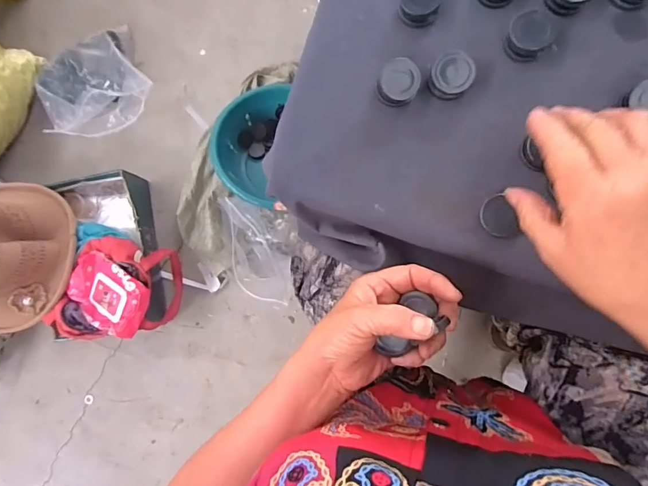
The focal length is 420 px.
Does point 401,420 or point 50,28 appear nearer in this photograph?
point 401,420

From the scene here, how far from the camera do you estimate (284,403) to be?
34.1cm

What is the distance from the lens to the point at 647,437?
0.400m

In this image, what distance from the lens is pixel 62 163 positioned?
937 millimetres

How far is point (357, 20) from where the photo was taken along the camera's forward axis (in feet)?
1.188

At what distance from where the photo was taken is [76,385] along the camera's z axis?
84.6 cm

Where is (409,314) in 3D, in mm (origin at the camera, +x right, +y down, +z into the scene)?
(60, 51, 306)

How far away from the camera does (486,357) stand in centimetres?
81.2

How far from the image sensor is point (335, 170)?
0.356 meters

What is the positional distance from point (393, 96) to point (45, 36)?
1012 millimetres

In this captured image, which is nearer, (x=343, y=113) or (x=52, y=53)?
(x=343, y=113)

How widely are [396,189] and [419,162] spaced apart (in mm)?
29

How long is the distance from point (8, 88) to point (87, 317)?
52.5cm

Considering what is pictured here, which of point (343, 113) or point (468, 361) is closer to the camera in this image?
point (343, 113)

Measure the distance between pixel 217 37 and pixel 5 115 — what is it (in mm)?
478

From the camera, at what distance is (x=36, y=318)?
0.746 meters

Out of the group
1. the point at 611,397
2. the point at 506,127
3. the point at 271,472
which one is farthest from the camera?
the point at 611,397

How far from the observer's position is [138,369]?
0.857 m

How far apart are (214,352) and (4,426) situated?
1.596 ft

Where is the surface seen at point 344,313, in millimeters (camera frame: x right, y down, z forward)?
(15, 53, 318)

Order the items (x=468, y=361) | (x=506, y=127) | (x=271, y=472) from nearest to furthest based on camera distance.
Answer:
(x=271, y=472)
(x=506, y=127)
(x=468, y=361)

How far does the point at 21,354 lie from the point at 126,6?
0.907 m

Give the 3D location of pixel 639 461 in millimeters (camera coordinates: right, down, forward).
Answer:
(280, 194, 402)
